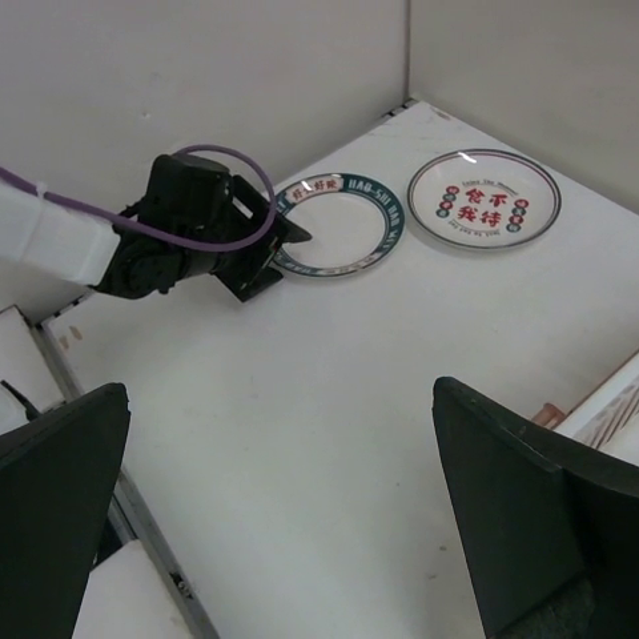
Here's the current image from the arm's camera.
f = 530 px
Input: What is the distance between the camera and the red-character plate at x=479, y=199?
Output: Approximately 72.2 cm
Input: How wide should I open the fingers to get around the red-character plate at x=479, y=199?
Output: Approximately 19.7 cm
